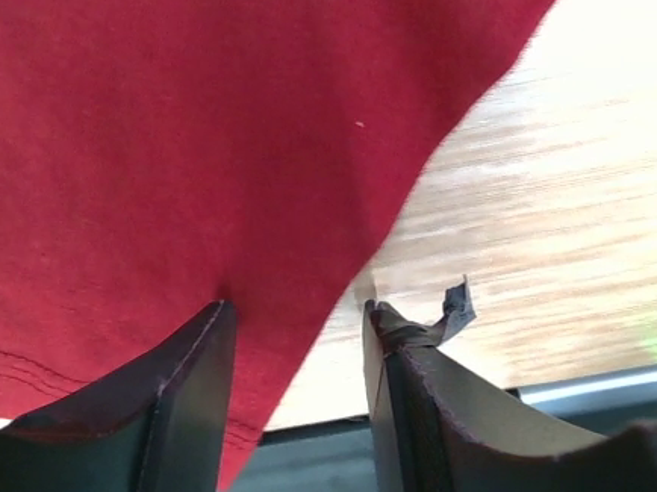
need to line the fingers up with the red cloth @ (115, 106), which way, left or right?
Left!
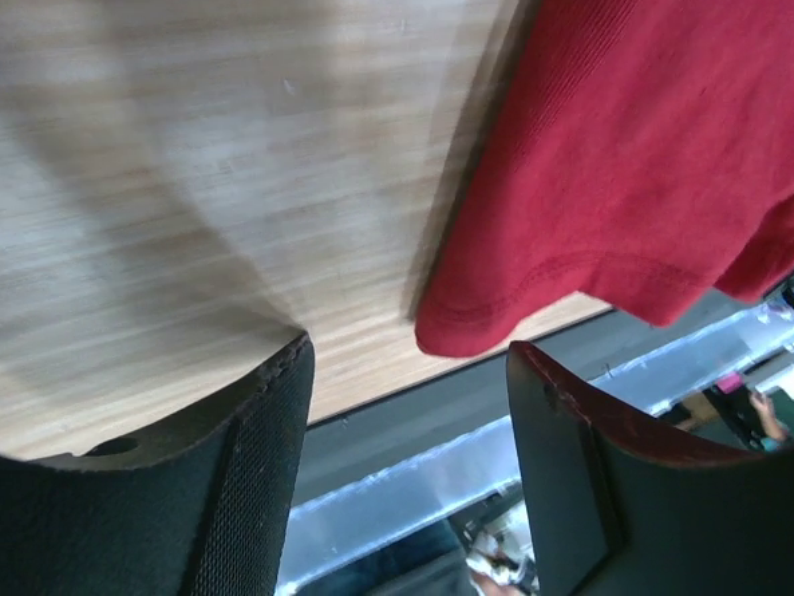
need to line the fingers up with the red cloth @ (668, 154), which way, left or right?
Right!
